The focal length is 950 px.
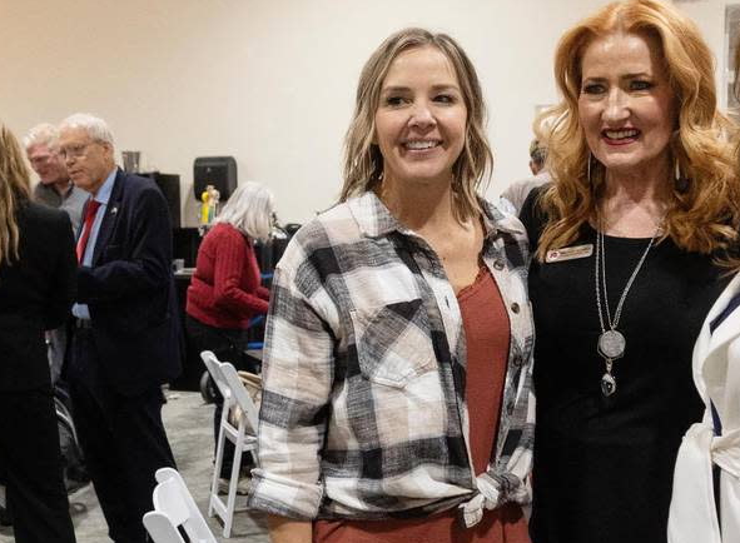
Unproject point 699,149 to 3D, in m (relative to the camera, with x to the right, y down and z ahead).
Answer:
(0.52, -0.19, 1.56)

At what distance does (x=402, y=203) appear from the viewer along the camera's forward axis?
1.57 metres

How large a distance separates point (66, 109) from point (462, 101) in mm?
7958

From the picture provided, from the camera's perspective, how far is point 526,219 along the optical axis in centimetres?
178

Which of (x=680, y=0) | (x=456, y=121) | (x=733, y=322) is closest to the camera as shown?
(x=733, y=322)

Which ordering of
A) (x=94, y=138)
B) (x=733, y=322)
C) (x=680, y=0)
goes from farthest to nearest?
(x=680, y=0) > (x=94, y=138) > (x=733, y=322)

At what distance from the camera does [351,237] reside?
1.47 m

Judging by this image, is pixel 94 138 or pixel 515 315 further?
pixel 94 138

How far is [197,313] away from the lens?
15.8ft

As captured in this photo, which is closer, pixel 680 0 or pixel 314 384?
pixel 314 384

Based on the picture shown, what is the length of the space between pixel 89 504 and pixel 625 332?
3817 millimetres

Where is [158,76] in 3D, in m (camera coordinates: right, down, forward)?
(-1.95, -1.79, 8.65)

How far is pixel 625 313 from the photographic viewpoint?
149 cm

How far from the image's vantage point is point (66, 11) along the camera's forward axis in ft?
28.9

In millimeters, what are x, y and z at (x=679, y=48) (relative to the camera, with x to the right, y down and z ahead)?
(493, -357, 1572)

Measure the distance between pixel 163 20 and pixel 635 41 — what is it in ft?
25.1

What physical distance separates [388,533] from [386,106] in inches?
26.5

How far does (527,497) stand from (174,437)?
4952 millimetres

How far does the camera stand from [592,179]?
1669 mm

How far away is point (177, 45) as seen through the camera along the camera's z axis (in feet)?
28.2

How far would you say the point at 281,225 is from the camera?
812cm

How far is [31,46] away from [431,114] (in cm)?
830

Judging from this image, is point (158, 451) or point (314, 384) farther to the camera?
point (158, 451)
